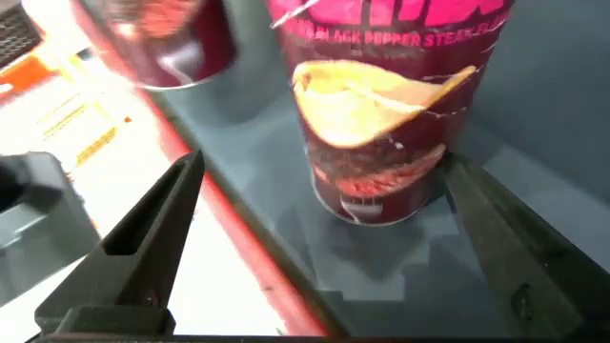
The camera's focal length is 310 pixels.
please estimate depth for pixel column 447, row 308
14.3 centimeters
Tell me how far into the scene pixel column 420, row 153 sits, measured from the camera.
10.9 centimeters
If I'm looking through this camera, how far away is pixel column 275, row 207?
18.4 centimeters
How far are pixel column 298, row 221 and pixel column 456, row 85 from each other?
11.5 centimeters
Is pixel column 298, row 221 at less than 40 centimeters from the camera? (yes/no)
Yes
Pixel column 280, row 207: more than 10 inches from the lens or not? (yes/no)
No
